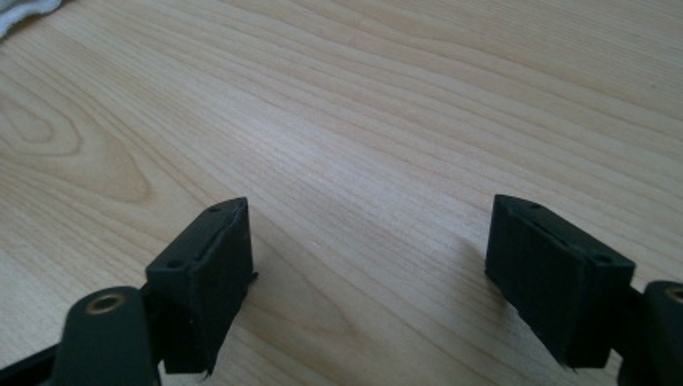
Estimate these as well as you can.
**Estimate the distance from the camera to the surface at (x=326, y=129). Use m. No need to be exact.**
~0.13 meters

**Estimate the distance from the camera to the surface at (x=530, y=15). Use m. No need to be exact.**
~0.17 meters

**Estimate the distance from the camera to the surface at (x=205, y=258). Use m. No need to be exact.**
~0.07 meters

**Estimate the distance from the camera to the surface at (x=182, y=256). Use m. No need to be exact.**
~0.06 meters

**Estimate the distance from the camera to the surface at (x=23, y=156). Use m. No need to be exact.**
~0.13 meters

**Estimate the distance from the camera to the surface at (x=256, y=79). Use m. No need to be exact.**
~0.15 meters

